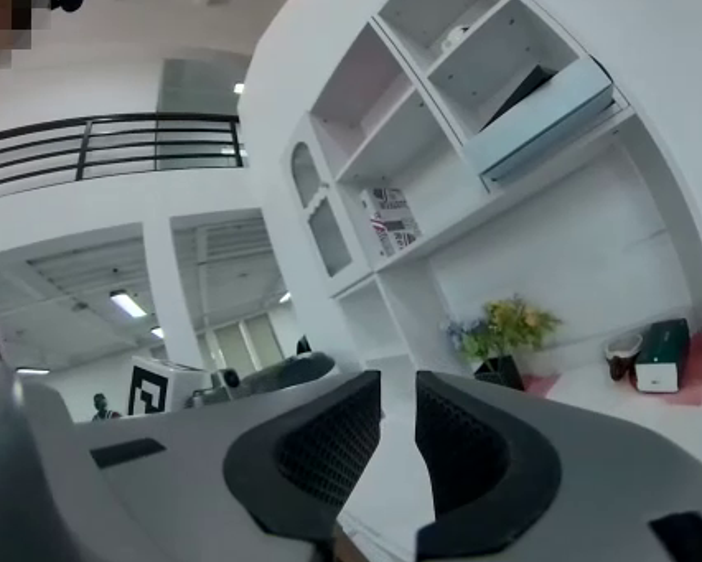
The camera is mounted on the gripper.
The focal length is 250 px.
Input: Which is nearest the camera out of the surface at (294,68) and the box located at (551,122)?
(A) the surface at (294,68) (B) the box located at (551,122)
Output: (B)
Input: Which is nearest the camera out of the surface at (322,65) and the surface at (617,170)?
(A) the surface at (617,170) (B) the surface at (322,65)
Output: (A)
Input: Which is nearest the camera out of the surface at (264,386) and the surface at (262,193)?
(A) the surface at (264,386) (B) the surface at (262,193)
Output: (A)
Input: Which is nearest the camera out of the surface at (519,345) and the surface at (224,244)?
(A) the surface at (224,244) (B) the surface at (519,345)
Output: (B)
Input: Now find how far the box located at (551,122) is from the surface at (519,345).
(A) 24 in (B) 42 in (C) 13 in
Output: (A)
